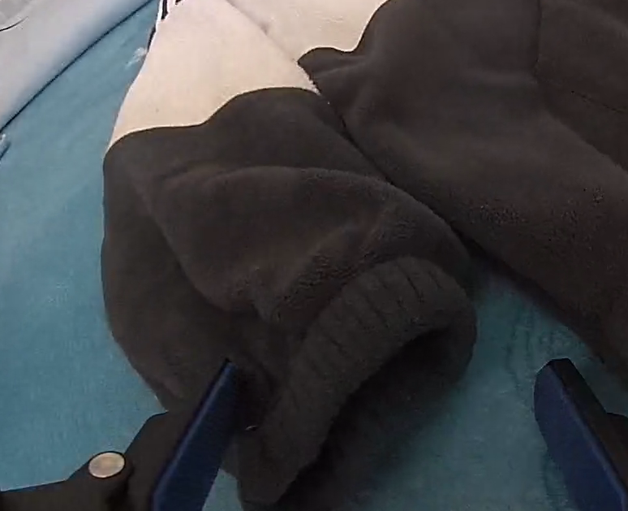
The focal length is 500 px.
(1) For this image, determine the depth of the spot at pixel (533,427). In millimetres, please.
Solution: 108 millimetres
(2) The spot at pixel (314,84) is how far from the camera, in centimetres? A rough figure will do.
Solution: 19 centimetres
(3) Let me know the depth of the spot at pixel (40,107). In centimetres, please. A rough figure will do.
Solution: 47 centimetres
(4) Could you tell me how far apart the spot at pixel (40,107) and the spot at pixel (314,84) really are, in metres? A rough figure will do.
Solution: 0.43 metres
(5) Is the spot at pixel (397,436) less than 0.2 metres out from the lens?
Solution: Yes
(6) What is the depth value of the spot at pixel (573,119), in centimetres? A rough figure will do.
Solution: 13 centimetres
